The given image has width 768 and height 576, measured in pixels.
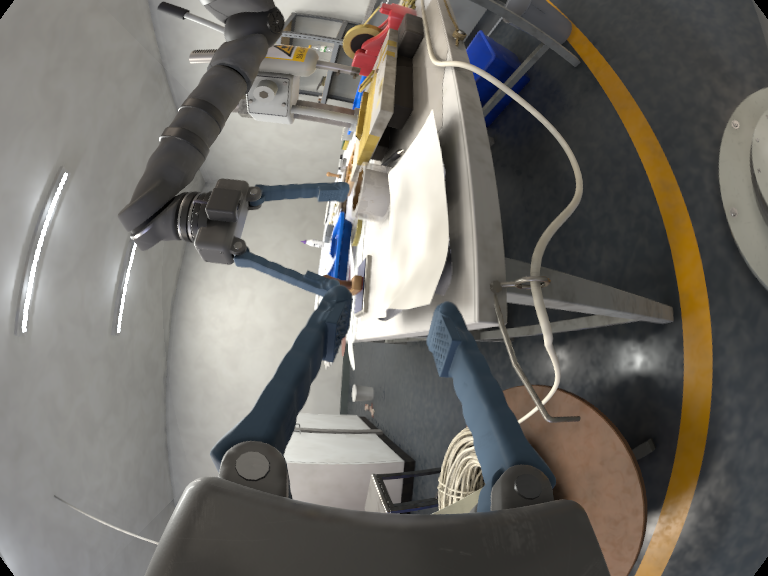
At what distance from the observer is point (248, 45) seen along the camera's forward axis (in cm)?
26.4

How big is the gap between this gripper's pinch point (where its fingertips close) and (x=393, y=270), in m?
0.16

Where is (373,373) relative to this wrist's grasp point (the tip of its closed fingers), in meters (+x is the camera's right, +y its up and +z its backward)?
(-0.122, -0.938, -2.889)

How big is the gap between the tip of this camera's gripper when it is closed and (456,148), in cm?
18.5

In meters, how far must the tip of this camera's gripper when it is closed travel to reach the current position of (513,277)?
0.17

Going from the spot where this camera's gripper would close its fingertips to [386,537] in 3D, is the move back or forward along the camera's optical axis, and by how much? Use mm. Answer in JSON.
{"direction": "back", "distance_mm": 137}

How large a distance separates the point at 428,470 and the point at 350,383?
10.117 ft

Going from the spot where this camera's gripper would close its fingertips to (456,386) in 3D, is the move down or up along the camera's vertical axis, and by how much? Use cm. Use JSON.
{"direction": "down", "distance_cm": 3.0}

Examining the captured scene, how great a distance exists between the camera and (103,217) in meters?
1.66

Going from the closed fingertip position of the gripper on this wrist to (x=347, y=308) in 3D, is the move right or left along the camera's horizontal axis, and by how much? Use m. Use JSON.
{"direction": "left", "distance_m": 0.026}

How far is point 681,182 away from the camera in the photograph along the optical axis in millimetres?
433

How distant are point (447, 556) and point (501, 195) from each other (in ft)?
4.89

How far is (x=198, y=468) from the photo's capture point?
3190 mm

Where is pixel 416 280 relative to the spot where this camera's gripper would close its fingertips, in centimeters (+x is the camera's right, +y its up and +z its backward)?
(2.6, 2.6, -8.5)

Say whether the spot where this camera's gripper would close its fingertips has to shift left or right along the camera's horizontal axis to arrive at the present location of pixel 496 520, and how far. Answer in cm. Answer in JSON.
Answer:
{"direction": "right", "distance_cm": 2.0}

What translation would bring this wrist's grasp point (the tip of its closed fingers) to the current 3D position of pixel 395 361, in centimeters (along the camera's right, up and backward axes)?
(9.8, -63.7, -228.7)

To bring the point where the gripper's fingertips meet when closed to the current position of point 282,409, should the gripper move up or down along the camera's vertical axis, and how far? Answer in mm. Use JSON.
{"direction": "down", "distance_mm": 21}

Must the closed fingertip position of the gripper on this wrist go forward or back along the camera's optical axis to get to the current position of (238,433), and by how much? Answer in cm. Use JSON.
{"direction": "back", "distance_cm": 10.8}

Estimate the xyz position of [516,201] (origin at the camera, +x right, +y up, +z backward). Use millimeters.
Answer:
(624, 407, -1189)

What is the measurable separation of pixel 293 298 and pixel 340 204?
3.54m
